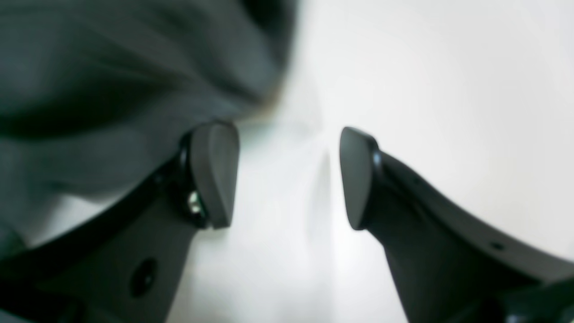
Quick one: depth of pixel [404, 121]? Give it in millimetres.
129 mm
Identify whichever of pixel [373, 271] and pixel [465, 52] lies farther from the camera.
Pixel [373, 271]
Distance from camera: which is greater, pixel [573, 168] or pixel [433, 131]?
Pixel [573, 168]
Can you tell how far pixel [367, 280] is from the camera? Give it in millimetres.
160 mm
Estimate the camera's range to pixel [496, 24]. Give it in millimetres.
124 mm
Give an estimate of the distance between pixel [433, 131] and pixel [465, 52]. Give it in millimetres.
42 mm
